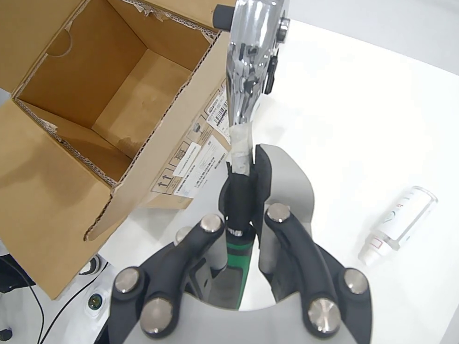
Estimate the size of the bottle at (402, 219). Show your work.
Real span ≈ 13.8 cm
Endpoints: (364, 263), (428, 191)
Span in pixels = √((428 - 364)² + (263 - 191)²) = 96 px
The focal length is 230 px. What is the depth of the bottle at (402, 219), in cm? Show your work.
Distance = focal length × real span / span in pixels = 230 × 13.8 / 96 = 33.1 cm
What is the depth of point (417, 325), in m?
0.302
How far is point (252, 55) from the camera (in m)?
0.086
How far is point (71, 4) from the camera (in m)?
0.352
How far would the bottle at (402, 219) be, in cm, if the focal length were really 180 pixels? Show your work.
Distance = focal length × real span / span in pixels = 180 × 13.8 / 96 = 25.9 cm
